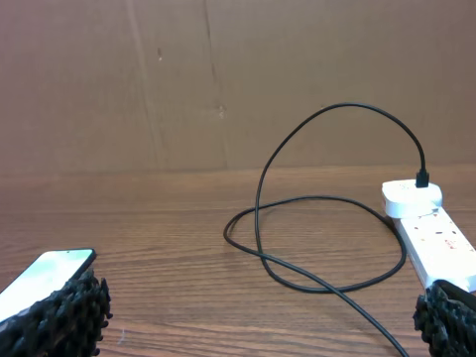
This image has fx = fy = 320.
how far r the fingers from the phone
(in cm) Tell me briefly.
Close to 41.0 cm.
